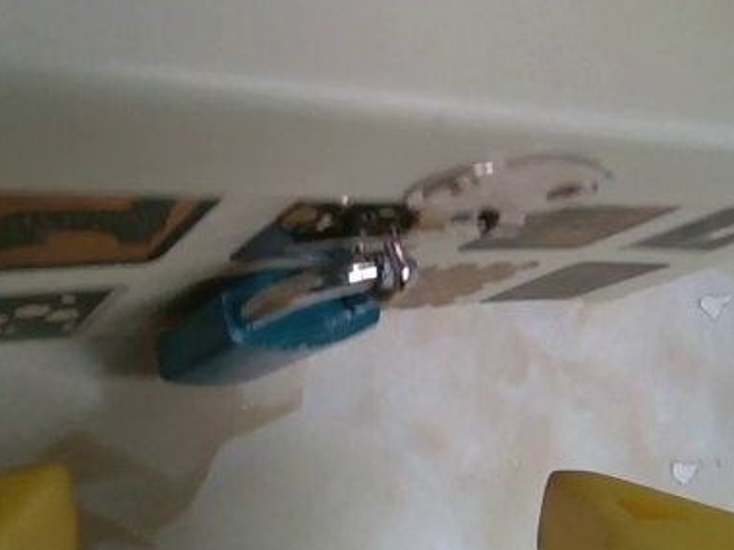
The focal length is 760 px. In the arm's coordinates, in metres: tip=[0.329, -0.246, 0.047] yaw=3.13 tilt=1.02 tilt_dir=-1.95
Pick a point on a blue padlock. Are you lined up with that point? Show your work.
Blue padlock: at (263, 323)
Where the gripper would land, going straight down: (204, 527)
Offset right in the image ≈ -0.008 m (measured in the arm's xy plane; from this camera angle, the point appears right of the landing spot)
Offset up in the image ≈ 0.022 m
Image right, in the arm's axes = (cos(yaw), sin(yaw)) = (cos(3.13), sin(3.13)) = (-1.000, 0.012)
Image up, in the arm's axes = (-sin(yaw), cos(yaw)) = (-0.012, -1.000)
Move = offset right × image right + offset up × image up = -0.008 × (-1.000, 0.012) + 0.022 × (-0.012, -1.000) = (0.008, -0.022) m
Goal = tip + move = (0.329, -0.246) + (0.008, -0.022) = (0.337, -0.268) m
Length of the move = √(0.008² + (-0.022)²) = 0.023 m
Lined up (within 0.02 m)? 0.023 ≥ 0.02, so no
